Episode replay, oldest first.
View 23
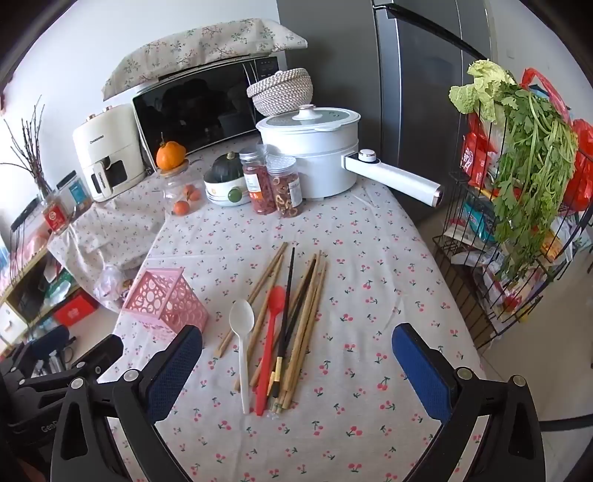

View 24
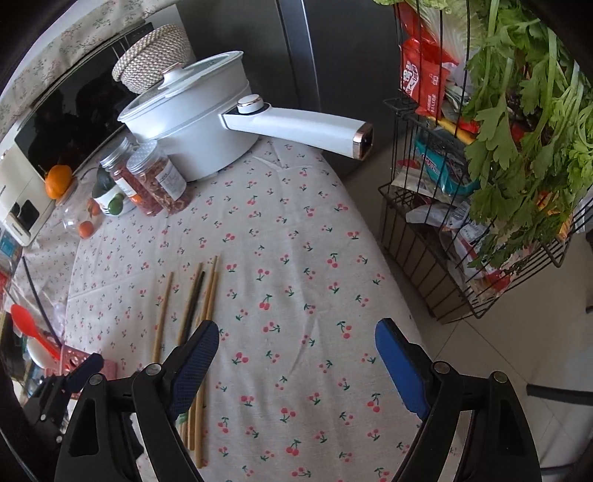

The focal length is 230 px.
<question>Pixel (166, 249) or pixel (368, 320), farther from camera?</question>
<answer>pixel (166, 249)</answer>
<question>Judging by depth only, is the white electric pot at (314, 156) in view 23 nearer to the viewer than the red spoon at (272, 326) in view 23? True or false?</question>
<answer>false</answer>
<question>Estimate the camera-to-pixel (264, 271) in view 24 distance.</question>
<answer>approximately 25.5 cm</answer>
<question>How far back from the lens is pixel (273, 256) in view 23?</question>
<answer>approximately 40.1 cm</answer>
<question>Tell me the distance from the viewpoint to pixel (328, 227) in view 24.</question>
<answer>approximately 26.7 cm</answer>
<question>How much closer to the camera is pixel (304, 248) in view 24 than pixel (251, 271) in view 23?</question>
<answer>12.4 cm</answer>
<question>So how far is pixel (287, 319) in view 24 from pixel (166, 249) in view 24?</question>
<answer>approximately 21.3 cm</answer>
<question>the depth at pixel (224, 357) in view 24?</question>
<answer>approximately 21.5 cm</answer>
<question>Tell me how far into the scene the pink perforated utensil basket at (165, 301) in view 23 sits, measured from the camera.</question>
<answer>approximately 22.8 cm</answer>
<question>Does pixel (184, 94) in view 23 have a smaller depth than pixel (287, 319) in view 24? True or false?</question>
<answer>false</answer>
